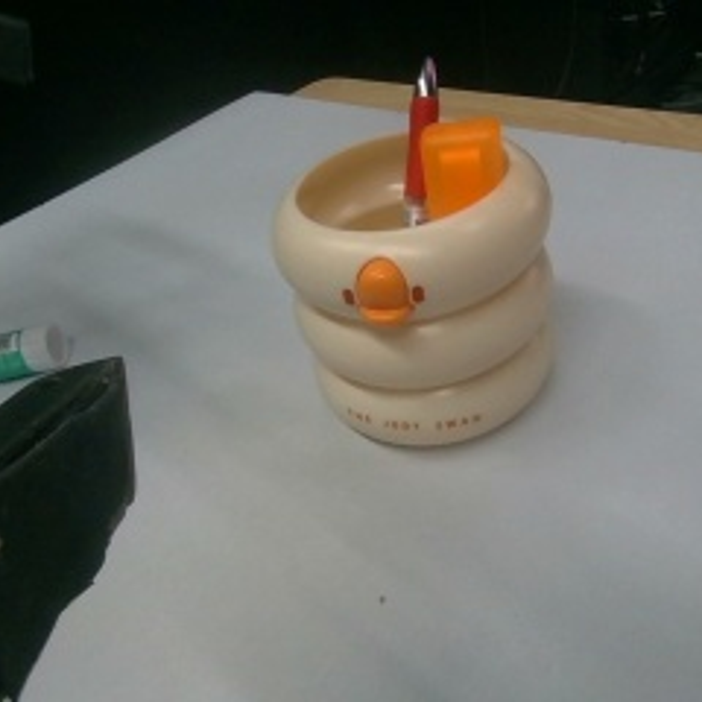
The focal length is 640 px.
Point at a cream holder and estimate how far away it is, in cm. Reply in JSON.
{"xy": [425, 299], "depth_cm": 20.1}
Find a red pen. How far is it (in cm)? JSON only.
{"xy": [425, 103], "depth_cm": 24.5}
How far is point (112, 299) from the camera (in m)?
0.399
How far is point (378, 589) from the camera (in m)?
0.218
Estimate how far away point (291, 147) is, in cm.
52.8
